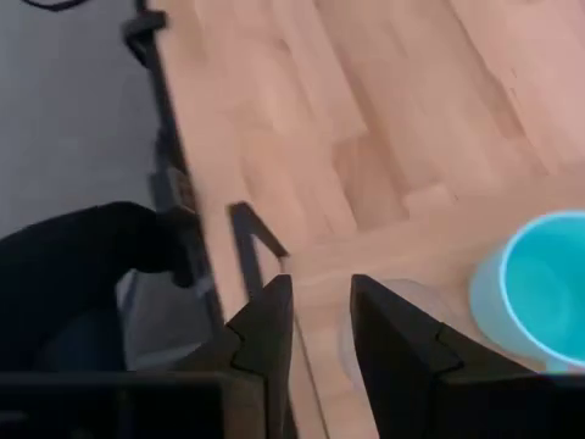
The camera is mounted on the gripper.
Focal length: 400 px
Question: What is the fingertip distance to the cup?
Answer: around 26 cm

